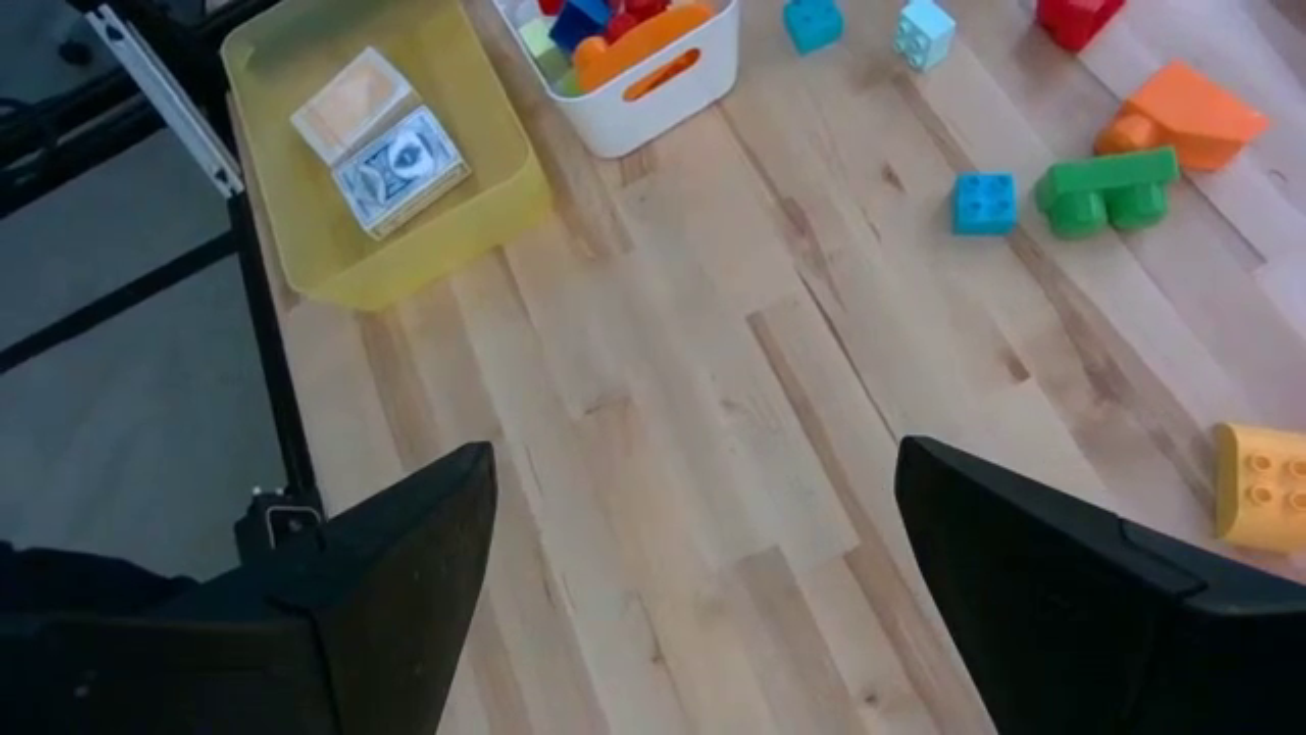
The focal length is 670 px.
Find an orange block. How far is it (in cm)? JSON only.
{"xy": [1180, 113], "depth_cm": 37.5}
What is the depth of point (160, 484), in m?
1.498
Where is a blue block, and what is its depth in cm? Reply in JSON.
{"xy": [986, 190], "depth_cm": 39.8}
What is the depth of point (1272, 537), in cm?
32.6
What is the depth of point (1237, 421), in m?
0.355
